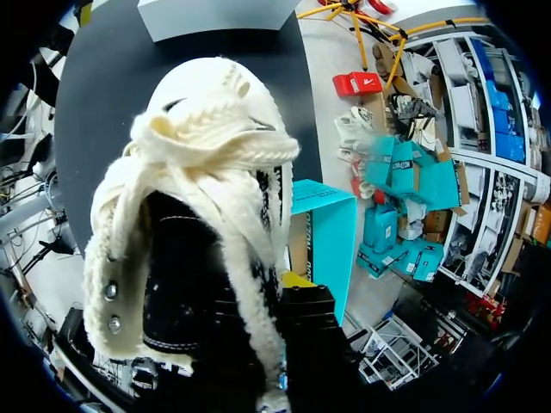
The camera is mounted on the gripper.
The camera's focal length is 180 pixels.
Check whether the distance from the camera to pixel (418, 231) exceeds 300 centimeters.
no
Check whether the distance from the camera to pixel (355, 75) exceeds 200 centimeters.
no
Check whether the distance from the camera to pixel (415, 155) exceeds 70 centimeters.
yes
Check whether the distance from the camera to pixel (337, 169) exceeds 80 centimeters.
yes
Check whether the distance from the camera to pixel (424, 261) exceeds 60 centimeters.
yes
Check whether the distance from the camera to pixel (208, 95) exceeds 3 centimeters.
yes
